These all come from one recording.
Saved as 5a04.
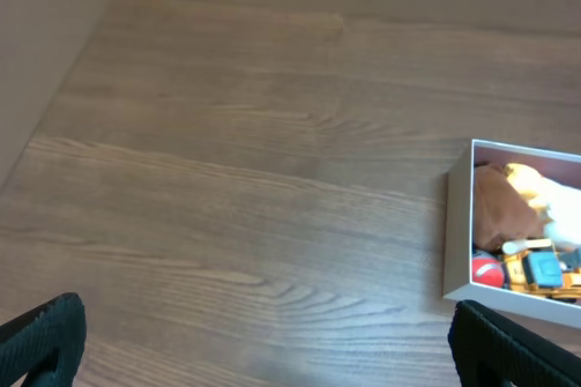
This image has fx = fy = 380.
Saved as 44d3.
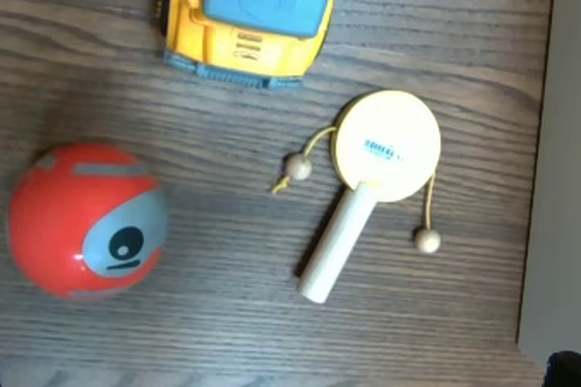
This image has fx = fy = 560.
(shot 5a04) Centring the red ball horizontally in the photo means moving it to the left.
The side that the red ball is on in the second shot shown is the left.
